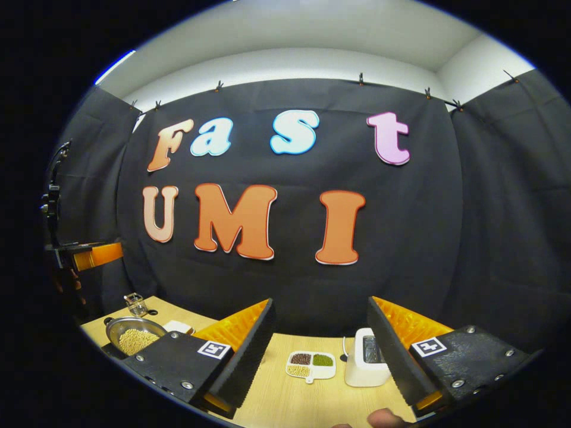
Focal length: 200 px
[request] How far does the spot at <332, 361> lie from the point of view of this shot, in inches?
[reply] Its depth is about 17.4 inches.
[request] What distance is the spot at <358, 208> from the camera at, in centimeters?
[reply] Around 54.8 centimeters.
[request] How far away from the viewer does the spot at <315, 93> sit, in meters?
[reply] Its depth is about 0.581 meters.
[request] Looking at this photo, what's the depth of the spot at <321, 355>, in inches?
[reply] Roughly 18.9 inches from the viewpoint.
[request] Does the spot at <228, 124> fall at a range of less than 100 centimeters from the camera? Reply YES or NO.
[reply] YES.
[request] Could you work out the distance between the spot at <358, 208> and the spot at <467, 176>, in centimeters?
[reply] Straight line: 48.0 centimeters.
